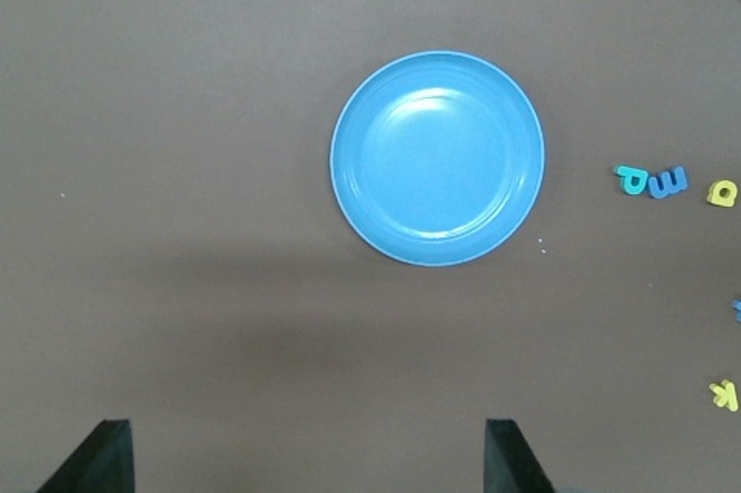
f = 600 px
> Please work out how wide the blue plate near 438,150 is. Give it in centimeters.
19.7 cm
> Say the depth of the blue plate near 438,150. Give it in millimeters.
561 mm
